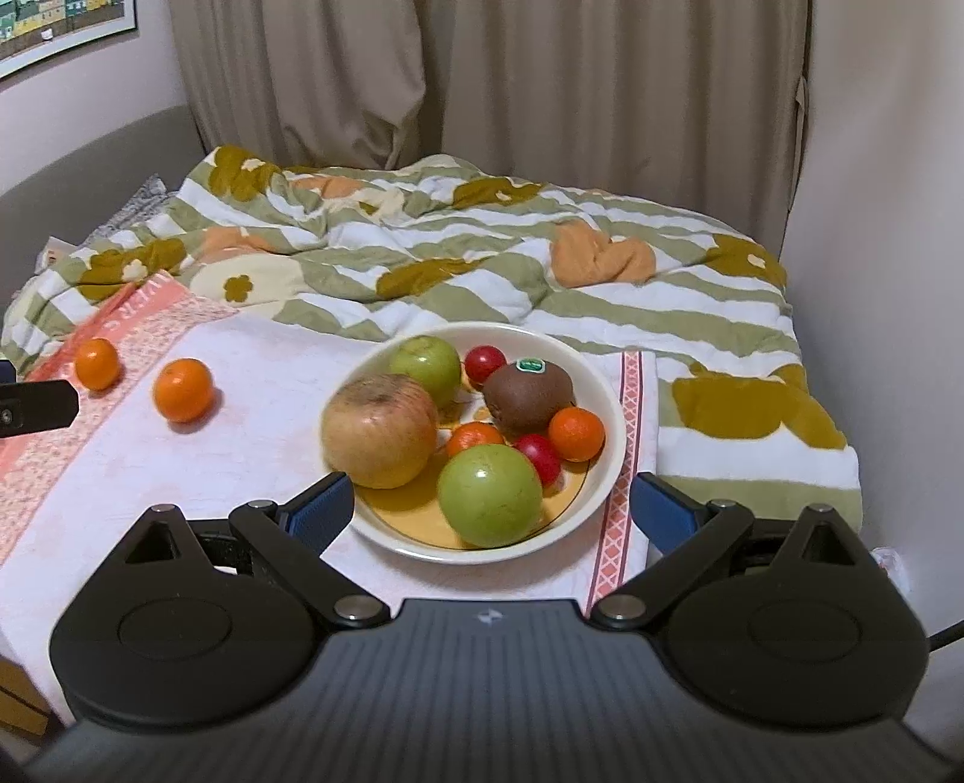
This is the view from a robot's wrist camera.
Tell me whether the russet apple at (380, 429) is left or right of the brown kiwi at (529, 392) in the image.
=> left
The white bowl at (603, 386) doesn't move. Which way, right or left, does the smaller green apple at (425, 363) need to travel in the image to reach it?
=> right
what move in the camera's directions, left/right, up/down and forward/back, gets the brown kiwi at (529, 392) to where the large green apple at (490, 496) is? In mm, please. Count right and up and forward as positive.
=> (-25, -49, -69)
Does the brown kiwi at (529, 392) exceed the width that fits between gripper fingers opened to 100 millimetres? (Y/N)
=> N
